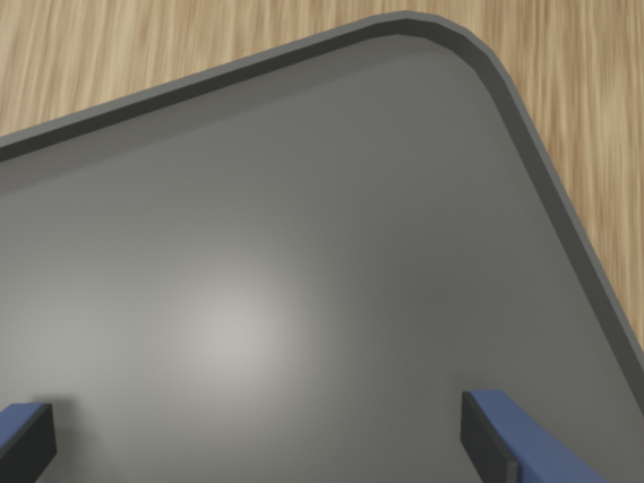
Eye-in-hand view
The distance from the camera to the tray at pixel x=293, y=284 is 14.9 cm.
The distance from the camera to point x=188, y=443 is 13.8 cm.
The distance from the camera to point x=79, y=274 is 13.9 cm.
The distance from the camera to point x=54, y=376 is 13.5 cm.
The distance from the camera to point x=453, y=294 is 15.7 cm.
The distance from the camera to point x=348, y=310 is 15.0 cm.
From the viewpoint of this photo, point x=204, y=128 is 15.1 cm away.
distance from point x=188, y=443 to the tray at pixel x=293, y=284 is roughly 4.9 cm
